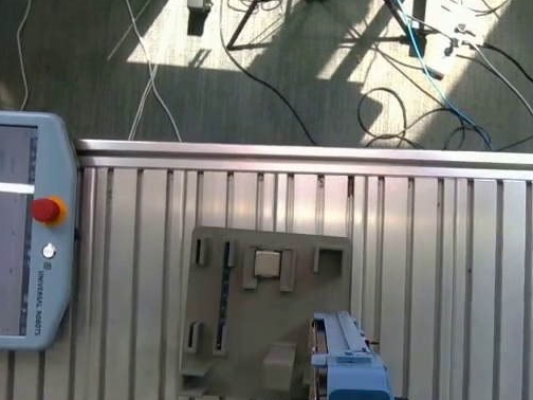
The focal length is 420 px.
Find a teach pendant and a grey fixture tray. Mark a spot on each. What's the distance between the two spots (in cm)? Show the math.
Teach pendant: at (21, 240), depth ≈ 51.7 cm
Grey fixture tray: at (228, 347), depth ≈ 53.9 cm
Offset in the image plane ≈ 28.9 cm
Depth offset = 53.9 - 51.7 = 2.2 cm
Total distance = sqrt(offset in the image plane^2 + depth offset^2) = sqrt(28.9^2 + 2.2^2) = 29.0 cm
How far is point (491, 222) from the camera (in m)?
0.559
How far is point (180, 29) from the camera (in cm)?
140.6
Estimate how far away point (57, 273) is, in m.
0.513
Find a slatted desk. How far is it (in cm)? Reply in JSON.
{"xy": [513, 315], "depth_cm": 55.5}
